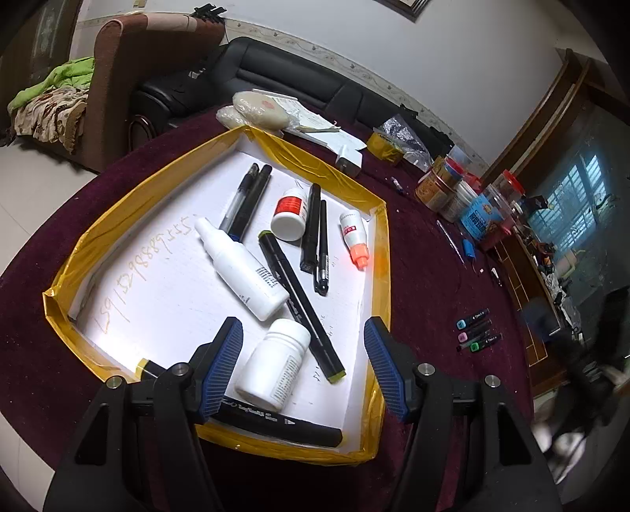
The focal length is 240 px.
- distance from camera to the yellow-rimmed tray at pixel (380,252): 26.6 cm
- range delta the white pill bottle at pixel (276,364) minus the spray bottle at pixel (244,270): -3.4 cm
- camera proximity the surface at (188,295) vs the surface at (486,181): The surface at (188,295)
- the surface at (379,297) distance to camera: 22.3 cm
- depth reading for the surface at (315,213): 28.2 cm
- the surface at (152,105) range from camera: 85.8 cm
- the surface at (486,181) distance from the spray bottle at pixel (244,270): 198.2 cm
